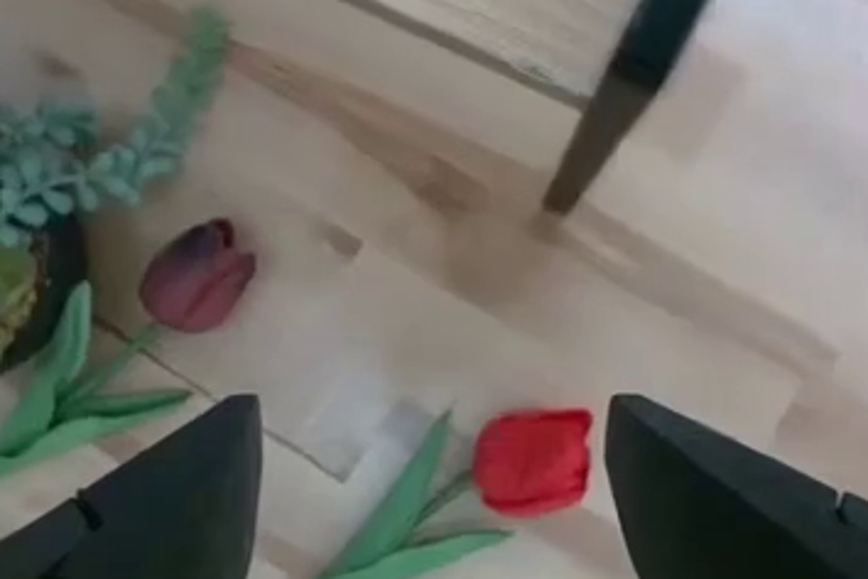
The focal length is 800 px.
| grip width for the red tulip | 45 mm |
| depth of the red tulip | 302 mm |
